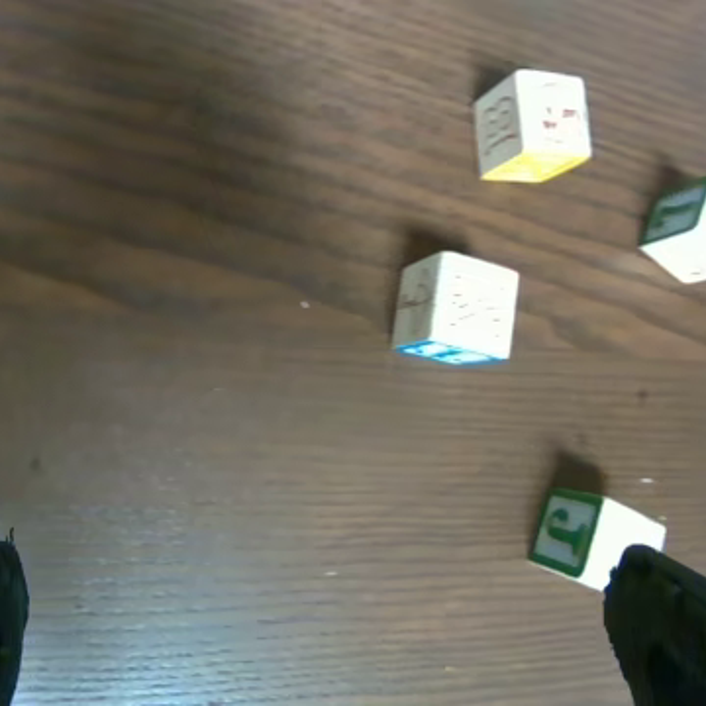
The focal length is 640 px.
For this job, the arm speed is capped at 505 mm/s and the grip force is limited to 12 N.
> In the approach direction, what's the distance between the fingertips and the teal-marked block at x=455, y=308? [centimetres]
11.8 centimetres
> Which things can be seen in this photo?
Four small blocks, a wooden surface, dark gripper tips
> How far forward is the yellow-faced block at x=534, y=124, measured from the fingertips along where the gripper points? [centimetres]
16.5 centimetres
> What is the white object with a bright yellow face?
A small toy block
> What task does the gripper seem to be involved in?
It seems to be picking up or moving small blocks on a wooden surface.
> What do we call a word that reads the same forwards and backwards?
A word that reads the same both ways is called a palindrome.
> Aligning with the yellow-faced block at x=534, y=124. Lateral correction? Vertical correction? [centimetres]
7.6 centimetres to the right / 4.7 centimetres up
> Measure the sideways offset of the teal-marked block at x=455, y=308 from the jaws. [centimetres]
4.4 centimetres to the right
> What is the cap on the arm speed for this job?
The arm speed is capped at 505 mm/s.
